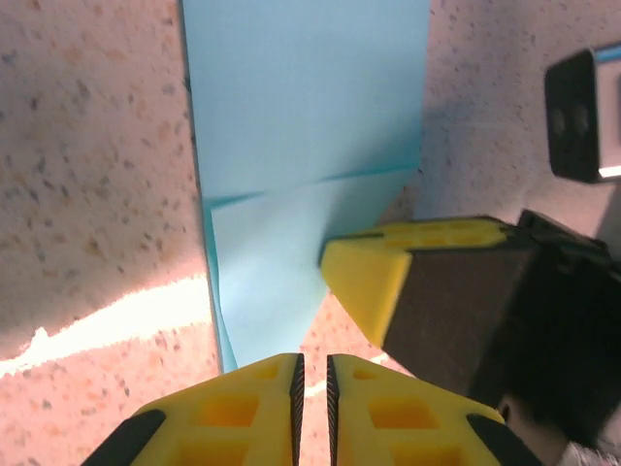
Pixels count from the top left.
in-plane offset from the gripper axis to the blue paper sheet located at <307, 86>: Left: 0.4 centimeters, then up: 5.9 centimeters.
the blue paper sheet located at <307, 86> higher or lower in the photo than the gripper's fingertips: Higher.
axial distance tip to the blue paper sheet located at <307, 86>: 6.8 centimeters.
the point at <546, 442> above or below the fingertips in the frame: Below.
